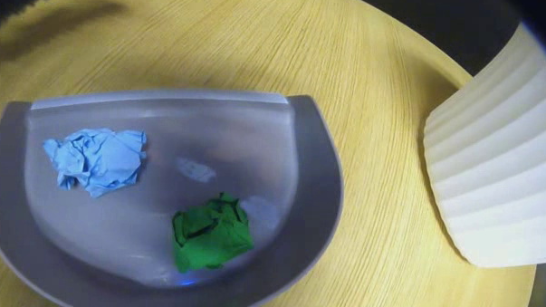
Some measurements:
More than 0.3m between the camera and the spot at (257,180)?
No.

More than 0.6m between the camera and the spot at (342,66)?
No.

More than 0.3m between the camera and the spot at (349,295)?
No.

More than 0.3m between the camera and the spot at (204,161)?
No.

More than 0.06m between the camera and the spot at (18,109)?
Yes.

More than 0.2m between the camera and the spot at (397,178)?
Yes.

